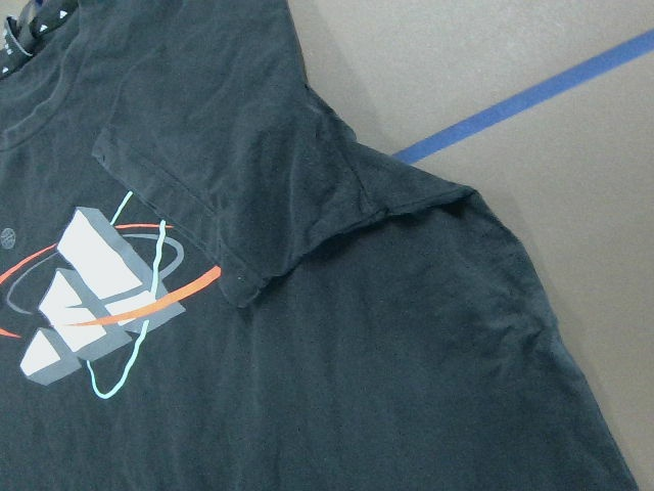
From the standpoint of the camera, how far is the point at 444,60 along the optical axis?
272mm

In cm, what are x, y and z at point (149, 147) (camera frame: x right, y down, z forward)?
(-12.7, -6.8, 33.6)

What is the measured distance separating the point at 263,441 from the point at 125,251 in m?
0.169

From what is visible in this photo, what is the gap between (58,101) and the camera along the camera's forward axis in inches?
14.87

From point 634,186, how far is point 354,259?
149mm

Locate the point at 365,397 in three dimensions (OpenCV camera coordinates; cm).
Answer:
(2.1, 8.8, 27.0)

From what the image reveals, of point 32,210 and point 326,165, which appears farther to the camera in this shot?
point 32,210

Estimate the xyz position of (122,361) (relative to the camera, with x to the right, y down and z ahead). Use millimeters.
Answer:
(-149, 85, 342)

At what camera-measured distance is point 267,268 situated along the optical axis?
0.287 m

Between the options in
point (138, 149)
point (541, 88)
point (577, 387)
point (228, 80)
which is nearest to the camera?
point (577, 387)

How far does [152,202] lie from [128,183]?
0.093 ft

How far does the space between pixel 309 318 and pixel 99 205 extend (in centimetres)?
19.3

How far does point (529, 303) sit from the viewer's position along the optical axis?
242 mm

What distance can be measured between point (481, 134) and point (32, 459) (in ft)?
1.329

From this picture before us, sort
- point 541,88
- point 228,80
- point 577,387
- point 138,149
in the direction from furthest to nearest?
point 138,149 > point 228,80 > point 541,88 > point 577,387

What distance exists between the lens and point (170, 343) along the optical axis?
12.87 inches

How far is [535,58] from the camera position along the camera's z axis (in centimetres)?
25.4

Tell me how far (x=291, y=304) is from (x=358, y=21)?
7.07 inches

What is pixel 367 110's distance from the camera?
0.940 ft

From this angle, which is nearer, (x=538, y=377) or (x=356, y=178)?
(x=538, y=377)

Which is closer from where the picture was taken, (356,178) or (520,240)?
(520,240)

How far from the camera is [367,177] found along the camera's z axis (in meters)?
0.271

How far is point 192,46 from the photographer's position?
332 millimetres
